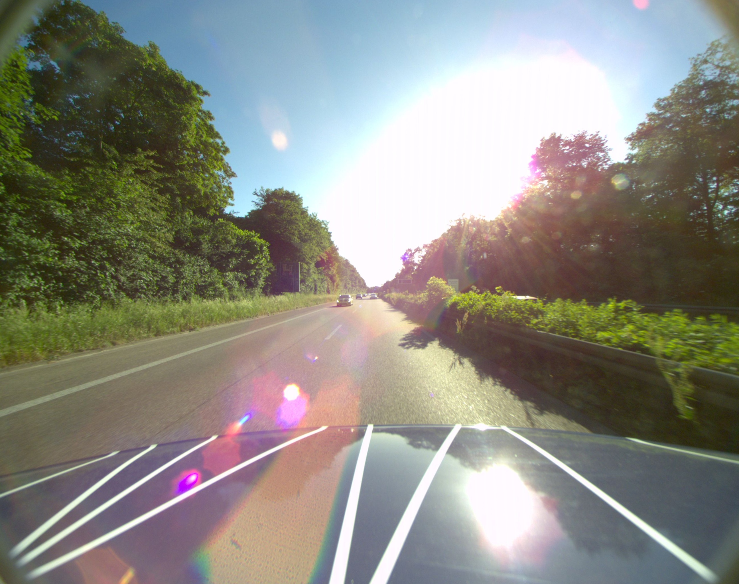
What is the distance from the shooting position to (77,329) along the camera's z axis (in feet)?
25.4

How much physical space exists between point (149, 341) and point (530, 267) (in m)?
34.5

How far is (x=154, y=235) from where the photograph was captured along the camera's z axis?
47.4 feet

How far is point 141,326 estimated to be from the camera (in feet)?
31.8

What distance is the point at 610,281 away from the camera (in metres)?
23.0

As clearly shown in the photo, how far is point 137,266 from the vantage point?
42.1ft

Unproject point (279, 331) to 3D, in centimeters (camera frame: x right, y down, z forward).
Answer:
(-423, 169, 1200)

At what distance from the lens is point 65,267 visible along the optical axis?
991cm

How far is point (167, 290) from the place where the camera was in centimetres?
1499

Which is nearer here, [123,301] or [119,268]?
[123,301]

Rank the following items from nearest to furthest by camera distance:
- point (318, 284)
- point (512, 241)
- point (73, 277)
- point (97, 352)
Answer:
1. point (97, 352)
2. point (73, 277)
3. point (512, 241)
4. point (318, 284)

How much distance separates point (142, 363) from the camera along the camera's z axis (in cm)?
679

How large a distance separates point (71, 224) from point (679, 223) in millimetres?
47152

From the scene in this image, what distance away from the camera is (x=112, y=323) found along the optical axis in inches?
389

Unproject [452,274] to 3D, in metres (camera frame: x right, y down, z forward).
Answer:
(21.75, -5.50, 68.89)

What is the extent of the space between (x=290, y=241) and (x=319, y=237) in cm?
628

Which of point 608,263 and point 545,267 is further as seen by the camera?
point 545,267

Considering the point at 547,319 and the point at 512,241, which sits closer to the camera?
the point at 547,319

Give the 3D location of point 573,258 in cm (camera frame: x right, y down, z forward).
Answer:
(2133, -383, 2734)

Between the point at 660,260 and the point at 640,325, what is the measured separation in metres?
23.5

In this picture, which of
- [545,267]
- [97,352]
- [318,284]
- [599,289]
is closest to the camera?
[97,352]

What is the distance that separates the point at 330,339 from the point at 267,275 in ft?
71.5

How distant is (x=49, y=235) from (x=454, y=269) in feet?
252
